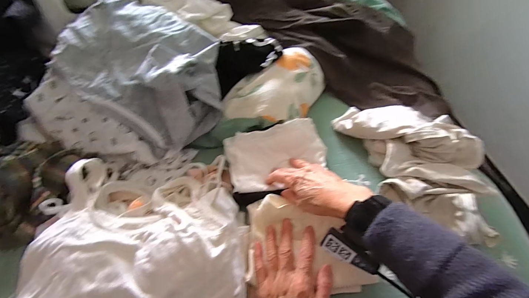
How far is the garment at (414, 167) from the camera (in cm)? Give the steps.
Edges: (332, 121), (496, 242)
Actual size ≈ 34.8 cm
Apparent size = √((496 - 332)² + (242 - 121)²) = 204 px
Focal length ≈ 250 px
Depth = focal length · actual size / apparent size = 250 · 34.8 / 204 = 42.6 cm
